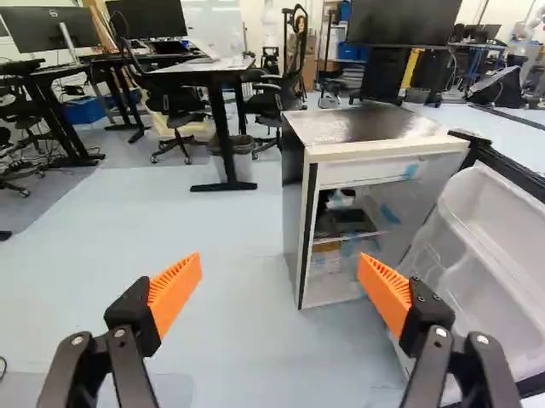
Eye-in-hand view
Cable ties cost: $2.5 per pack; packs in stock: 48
Question: The black-legged desk located at (222,128) — depth?
Answer: around 1.29 m

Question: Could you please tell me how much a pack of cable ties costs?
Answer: A pack of cable ties costs $2.5.

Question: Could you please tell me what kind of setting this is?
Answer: An indoor office or lab workspace

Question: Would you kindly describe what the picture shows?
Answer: Two orange gripper fingers reach into view in front of a box-shaped cabinet with a clear front panel and a translucent plastic bin, with desks, office chairs and monitors in the background.

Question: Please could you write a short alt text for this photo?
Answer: A gripper with orange fingers faces a small cabinet in a room with desks and monitors.

